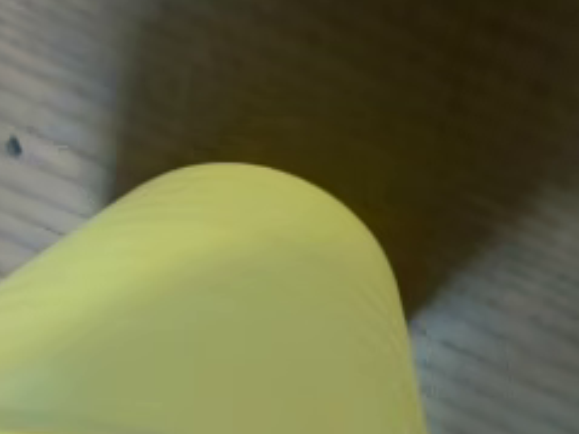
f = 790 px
[request] How far does pixel (531, 352) sit from pixel (32, 423) in centimeters? Roughly is fine.
[reply] About 11 centimeters.
[request] Taking depth into account, what's the distance between pixel (432, 103) and pixel (495, 13) in centimeters? Roughly is fine.
[reply] It's about 2 centimeters.
[request] Depth reading at pixel (35, 20) in centimeters? Roughly is fine.
[reply] It's about 14 centimeters away.
[request] Tell me how far into the scene pixel (495, 13) sits, measured from the camera. Use centimeters. Roughly is fine.
[reply] Close to 13 centimeters.
[request] Which object lies further away from the lens, pixel (340, 76) or pixel (32, 423)?
[reply] pixel (340, 76)
